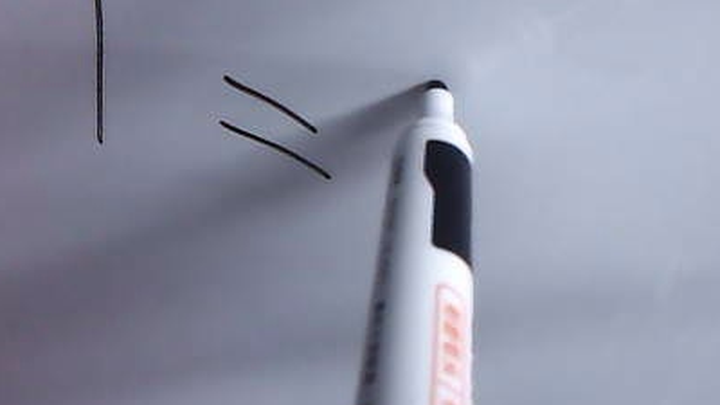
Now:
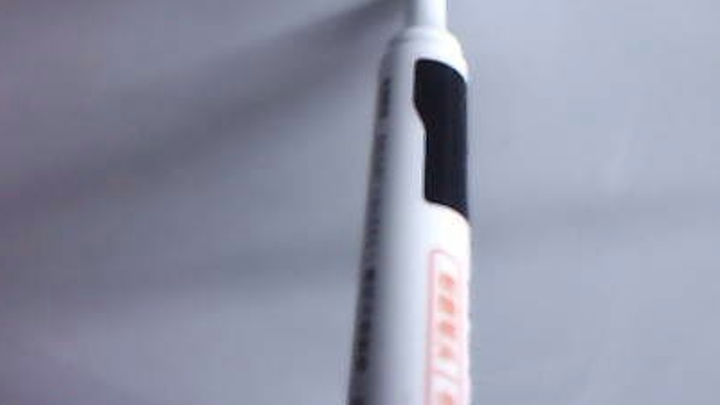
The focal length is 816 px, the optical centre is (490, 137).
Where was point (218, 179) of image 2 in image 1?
[333, 336]
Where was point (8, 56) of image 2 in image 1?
[153, 225]
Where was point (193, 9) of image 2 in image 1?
[329, 193]
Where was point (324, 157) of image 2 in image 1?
hidden
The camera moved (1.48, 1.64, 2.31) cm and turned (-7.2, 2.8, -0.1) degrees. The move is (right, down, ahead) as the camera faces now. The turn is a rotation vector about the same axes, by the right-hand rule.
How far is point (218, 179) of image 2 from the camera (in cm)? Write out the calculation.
Same point in image 1: (333, 336)
Lens distortion: small
Without the rotation = (333, 336) rotated by (7.2, -2.8, 0.1) degrees = (295, 231)
Disparity in x = 295 − 218 = 77 px
Pixels from centre = 295 − 490 = -195 px
Depth = (focal length × move right − pixels from centre × move ahead) ÷ disparity = (816 × 1.48 − (-195) × 2.31) ÷ 77 = (1207.68 − (-450.45)) ÷ 77 = 1658.13 ÷ 77 = 21.5 cm
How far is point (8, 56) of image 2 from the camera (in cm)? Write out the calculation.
Same point in image 1: (153, 225)
Lens distortion: small
Without the rotation = (153, 225) rotated by (7.2, -2.8, 0.1) degrees = (107, 122)
Disparity in x = 107 − 8 = 99 px
Pixels from centre = 107 − 490 = -383 px
Depth = (focal length × move right − pixels from centre × move ahead) ÷ disparity = (816 × 1.48 − (-383) × 2.31) ÷ 99 = (1207.68 − (-884.73)) ÷ 99 = 2092.41 ÷ 99 = 21.1 cm
